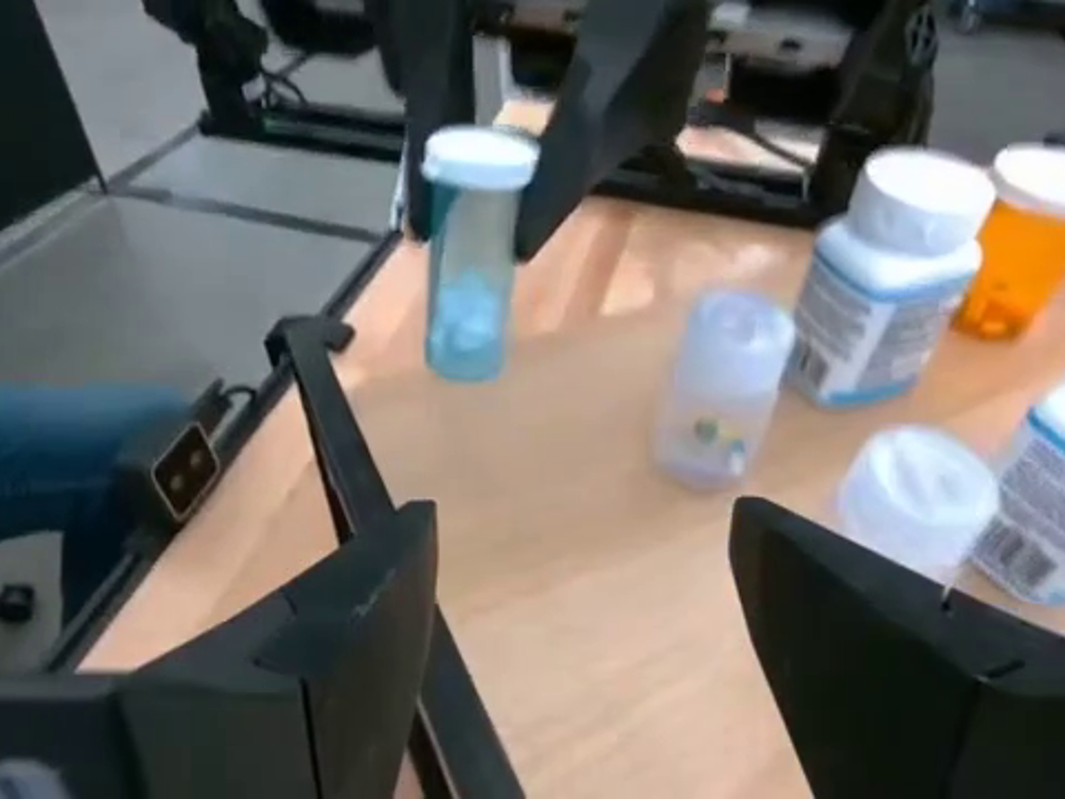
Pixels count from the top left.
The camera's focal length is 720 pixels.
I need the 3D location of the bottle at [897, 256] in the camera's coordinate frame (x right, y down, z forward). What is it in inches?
(4.8, -1.8, 8.8)

